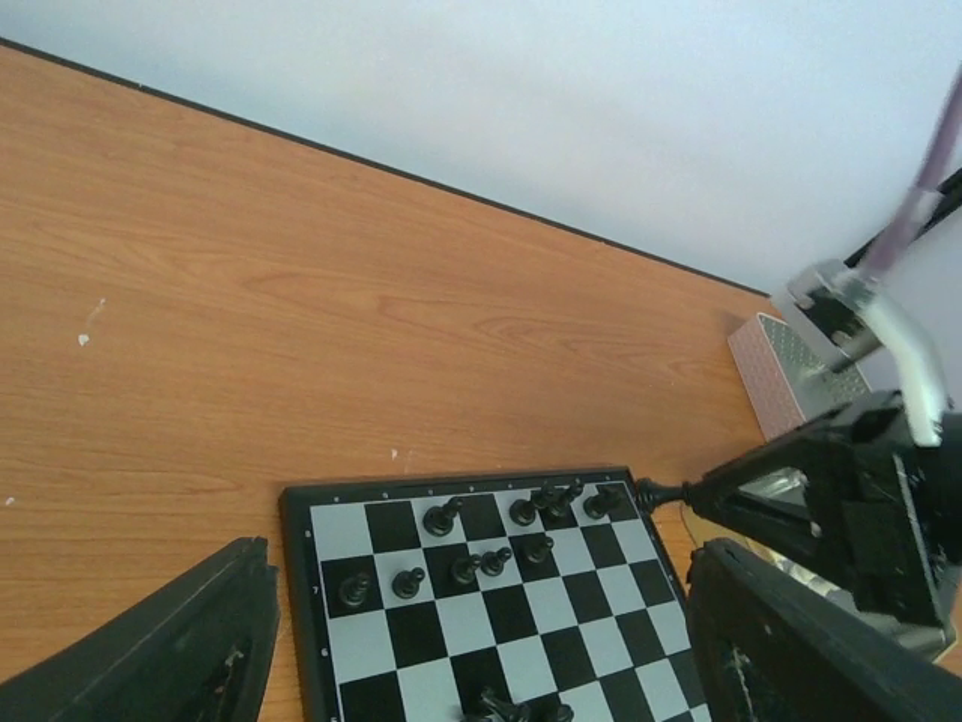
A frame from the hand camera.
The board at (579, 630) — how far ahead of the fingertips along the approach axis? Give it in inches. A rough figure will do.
8
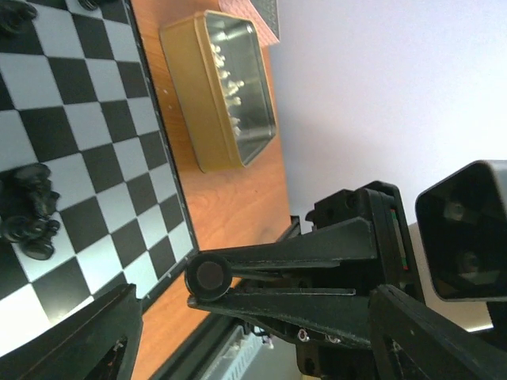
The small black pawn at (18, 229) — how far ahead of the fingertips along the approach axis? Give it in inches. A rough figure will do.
3
